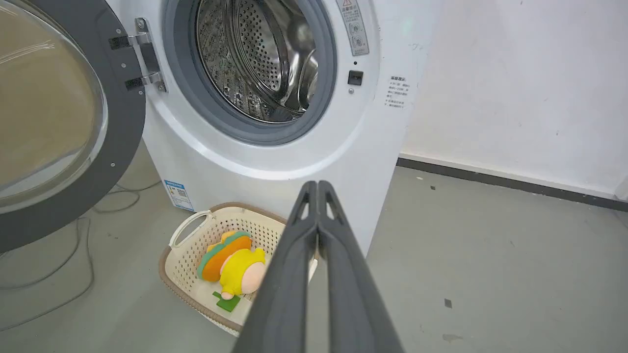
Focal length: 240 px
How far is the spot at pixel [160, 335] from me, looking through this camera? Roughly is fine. 51 cm
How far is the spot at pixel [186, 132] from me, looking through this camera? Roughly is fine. 57 cm
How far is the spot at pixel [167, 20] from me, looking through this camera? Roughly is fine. 42 cm
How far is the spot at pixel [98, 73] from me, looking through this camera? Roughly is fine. 40 cm
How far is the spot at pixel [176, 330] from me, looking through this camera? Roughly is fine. 52 cm
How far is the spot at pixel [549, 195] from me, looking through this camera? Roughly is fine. 92 cm
